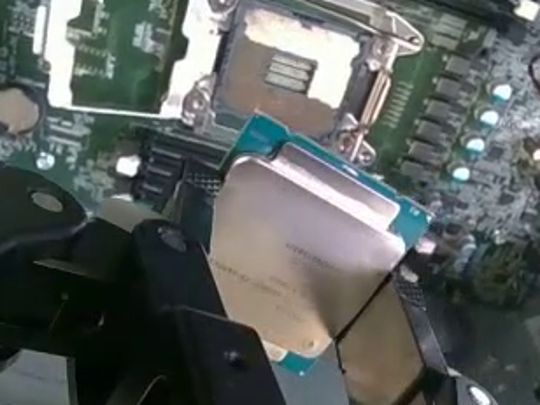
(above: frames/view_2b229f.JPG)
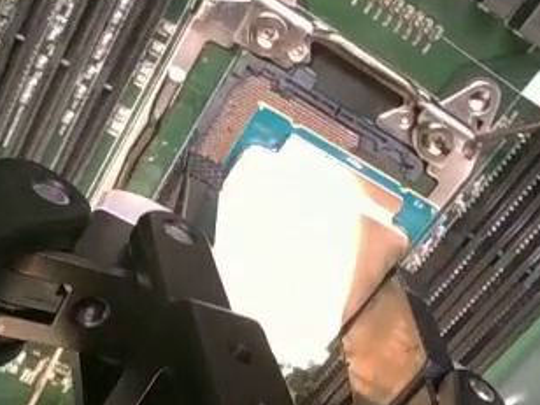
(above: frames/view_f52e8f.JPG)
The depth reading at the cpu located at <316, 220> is 0.143 meters.
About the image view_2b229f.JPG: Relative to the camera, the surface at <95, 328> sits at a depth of 0.104 meters.
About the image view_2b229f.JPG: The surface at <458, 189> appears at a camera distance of 0.341 meters.
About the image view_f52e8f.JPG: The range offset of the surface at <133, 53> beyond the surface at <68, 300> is 0.056 meters.
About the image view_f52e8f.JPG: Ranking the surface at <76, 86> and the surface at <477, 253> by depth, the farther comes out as the surface at <477, 253>.
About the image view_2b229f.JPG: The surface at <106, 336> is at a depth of 0.104 meters.
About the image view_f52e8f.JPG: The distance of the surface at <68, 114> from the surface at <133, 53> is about 0.021 meters.
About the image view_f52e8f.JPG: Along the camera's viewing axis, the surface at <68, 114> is 0.160 meters out.
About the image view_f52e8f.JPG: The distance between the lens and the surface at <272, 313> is 0.150 meters.
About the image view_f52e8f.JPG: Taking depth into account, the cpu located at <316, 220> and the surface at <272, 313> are 0.023 meters apart.
